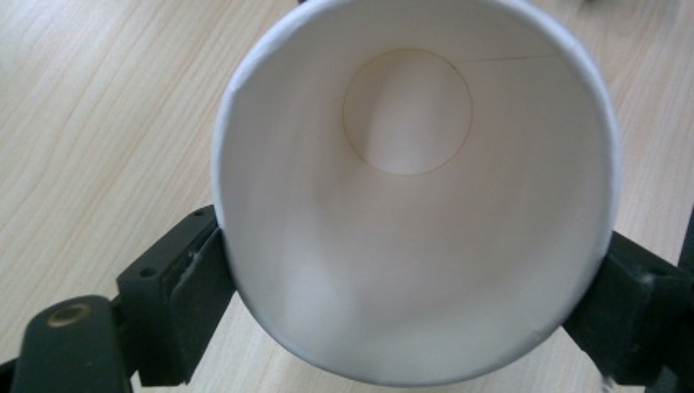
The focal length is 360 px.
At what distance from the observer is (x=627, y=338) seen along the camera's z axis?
0.203ft

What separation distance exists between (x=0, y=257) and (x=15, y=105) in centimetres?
9.3

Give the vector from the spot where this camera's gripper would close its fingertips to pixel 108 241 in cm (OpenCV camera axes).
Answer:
(-14.8, 1.8, 9.1)

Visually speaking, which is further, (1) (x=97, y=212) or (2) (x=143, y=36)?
(2) (x=143, y=36)

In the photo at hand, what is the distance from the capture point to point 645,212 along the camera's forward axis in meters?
0.211

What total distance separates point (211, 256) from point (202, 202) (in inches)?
5.83

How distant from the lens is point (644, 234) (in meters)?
0.209

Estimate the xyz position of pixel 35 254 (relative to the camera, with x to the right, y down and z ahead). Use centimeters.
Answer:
(-17.9, 3.3, 20.2)

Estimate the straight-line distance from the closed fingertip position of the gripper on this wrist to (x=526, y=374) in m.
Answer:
0.154

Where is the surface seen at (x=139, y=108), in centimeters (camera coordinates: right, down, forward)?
(-12.9, -5.5, 21.9)

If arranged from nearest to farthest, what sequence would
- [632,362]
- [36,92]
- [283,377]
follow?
1. [632,362]
2. [283,377]
3. [36,92]

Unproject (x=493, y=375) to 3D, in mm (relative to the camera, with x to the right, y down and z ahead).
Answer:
(82, 100, 198)

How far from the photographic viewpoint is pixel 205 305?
0.071 metres

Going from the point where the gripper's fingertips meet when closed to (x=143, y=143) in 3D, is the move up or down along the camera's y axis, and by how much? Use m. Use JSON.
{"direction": "up", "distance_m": 0.040}

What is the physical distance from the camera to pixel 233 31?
0.230 meters

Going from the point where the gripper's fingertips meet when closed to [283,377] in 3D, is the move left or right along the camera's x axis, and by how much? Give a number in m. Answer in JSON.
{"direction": "left", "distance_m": 0.044}

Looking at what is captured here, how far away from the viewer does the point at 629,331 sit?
0.061 meters

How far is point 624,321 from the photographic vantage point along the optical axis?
0.062 m

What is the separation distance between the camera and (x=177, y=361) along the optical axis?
63 millimetres

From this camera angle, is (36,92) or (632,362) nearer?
(632,362)

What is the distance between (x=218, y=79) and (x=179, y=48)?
0.113ft

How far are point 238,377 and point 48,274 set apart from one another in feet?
0.404

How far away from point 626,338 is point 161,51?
26.4 cm

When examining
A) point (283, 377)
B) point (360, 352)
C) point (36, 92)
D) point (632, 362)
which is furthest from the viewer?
point (36, 92)

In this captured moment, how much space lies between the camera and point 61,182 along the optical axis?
0.210m

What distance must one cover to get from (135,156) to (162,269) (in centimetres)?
18.5

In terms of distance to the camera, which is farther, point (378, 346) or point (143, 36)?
point (143, 36)
